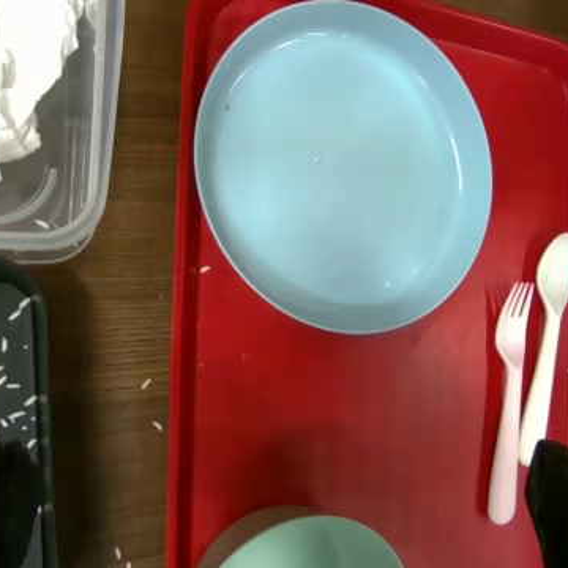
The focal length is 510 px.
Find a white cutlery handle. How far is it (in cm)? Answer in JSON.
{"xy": [540, 393], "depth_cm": 34.0}
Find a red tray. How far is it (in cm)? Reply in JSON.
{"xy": [333, 423], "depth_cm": 29.7}
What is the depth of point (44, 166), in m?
0.24
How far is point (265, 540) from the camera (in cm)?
23.9
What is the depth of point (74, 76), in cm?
24.6
